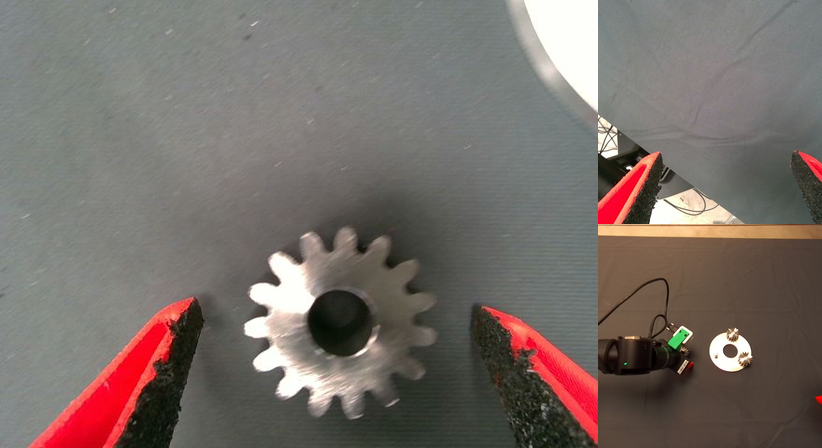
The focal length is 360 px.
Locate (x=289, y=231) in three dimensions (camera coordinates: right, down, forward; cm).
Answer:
(-0.5, 0.1, 10.4)

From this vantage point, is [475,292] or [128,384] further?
[475,292]

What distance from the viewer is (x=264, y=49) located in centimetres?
10.6

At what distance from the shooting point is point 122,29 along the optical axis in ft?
0.350

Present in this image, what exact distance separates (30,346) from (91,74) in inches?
3.23

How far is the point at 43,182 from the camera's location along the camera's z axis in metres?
0.106

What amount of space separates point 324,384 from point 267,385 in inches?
0.77

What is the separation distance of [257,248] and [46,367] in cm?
7.1

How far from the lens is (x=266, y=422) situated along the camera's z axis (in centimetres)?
10.3

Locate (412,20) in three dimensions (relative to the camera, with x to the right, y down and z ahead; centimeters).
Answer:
(3.2, -6.1, 10.6)

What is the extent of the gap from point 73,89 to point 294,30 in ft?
0.221

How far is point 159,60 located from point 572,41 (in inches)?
4.65

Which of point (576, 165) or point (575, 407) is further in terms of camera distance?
point (576, 165)

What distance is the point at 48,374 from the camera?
0.345 ft

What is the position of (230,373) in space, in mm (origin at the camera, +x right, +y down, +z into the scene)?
(-21, 41, 103)

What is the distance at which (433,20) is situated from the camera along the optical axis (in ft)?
0.347

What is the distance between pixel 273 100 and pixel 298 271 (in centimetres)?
5.0

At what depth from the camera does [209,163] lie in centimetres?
10.6

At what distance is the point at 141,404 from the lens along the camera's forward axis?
64 mm

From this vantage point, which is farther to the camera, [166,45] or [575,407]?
[166,45]

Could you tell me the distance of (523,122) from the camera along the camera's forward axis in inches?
4.13
